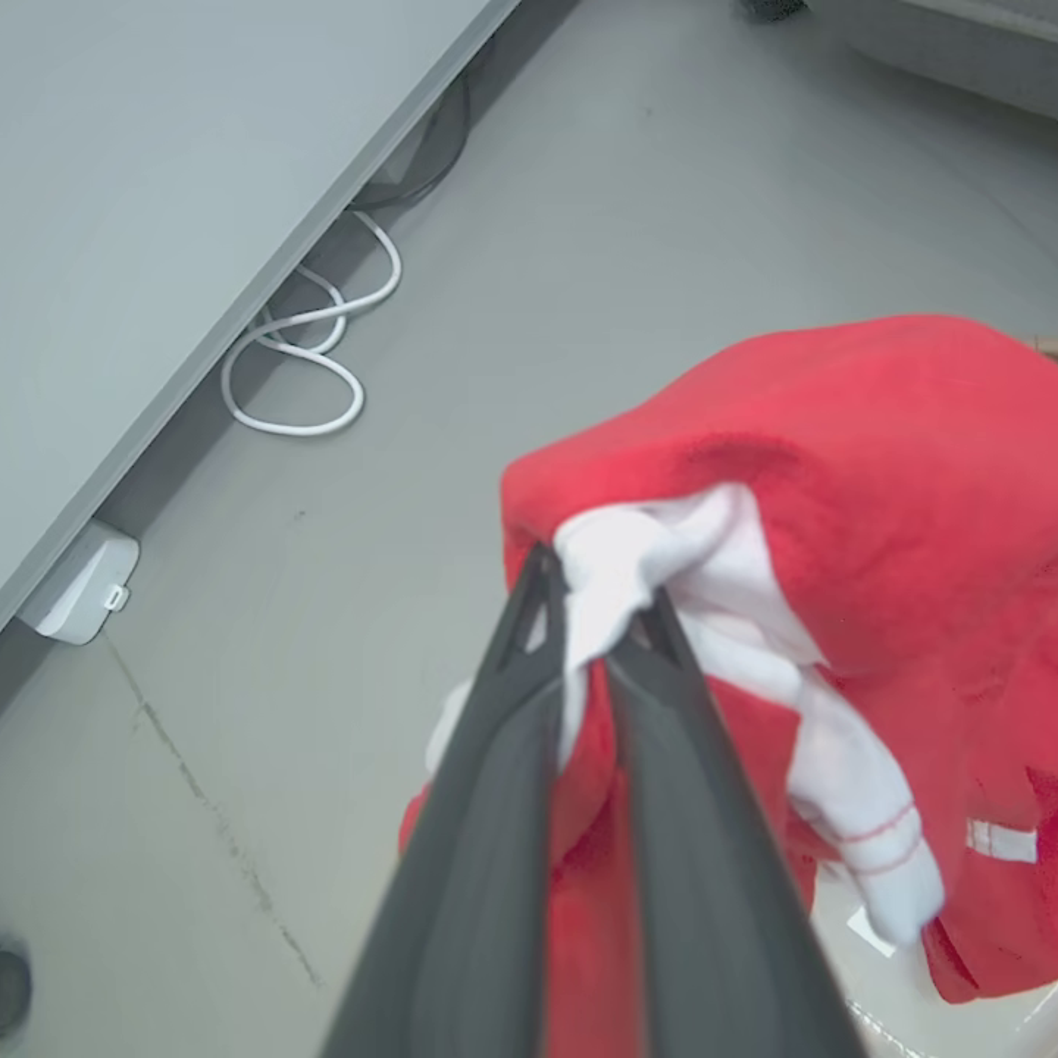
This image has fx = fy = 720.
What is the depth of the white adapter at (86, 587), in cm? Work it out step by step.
Physical size ~ 9.5 cm
Endpoints: (48, 637), (127, 536)
Apparent size = sqrt((127 - 48)**2 + (637 - 536)**2) = 128 px
Depth = focal length * physical size / apparent size = 720 * 9.5 / 128 = 53.4 cm
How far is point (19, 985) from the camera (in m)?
0.478
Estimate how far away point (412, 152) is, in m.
0.622
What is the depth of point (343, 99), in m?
0.518
